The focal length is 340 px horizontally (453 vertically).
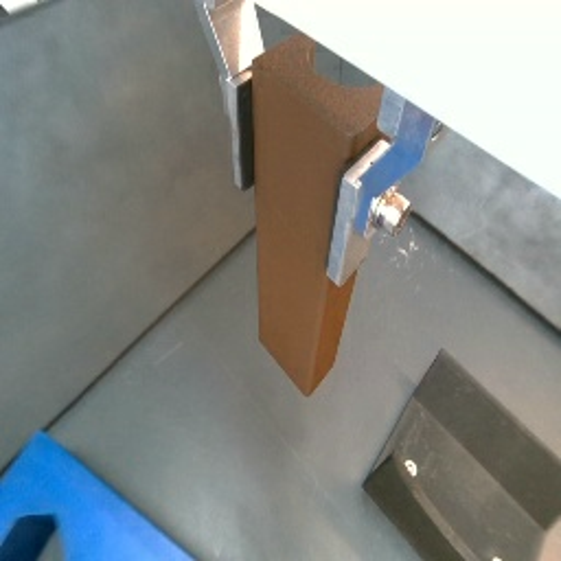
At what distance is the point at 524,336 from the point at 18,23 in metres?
0.491

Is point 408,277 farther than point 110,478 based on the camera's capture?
Yes

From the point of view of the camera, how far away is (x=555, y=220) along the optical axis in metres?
0.339

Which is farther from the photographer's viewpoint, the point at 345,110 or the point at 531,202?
the point at 531,202

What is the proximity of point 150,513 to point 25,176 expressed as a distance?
0.716 ft

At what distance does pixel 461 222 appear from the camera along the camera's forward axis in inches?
14.79

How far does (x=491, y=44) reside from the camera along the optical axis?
0.062m

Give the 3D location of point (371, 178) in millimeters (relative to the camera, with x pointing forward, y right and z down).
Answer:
(108, 31, -25)

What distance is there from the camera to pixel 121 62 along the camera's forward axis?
0.294 meters

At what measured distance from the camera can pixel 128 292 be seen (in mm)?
310

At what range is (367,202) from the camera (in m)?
0.111

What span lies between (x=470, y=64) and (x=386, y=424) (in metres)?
0.274

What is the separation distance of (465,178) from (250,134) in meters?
0.316

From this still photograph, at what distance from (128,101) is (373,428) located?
11.98 inches

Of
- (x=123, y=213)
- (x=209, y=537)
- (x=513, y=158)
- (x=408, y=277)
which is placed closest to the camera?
(x=513, y=158)

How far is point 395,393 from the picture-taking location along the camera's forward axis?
314mm

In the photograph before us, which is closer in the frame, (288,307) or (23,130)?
(288,307)

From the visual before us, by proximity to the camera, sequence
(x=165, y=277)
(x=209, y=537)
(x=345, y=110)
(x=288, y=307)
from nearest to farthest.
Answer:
(x=345, y=110) < (x=288, y=307) < (x=209, y=537) < (x=165, y=277)

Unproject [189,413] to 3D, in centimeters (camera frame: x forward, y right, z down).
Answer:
(29.8, -7.4, 8.5)

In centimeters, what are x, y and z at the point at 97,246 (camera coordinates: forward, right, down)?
(29.3, -15.2, -2.3)

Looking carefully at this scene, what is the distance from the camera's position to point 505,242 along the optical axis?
0.357 m

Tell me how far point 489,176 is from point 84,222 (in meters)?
0.400

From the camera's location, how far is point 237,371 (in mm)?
316
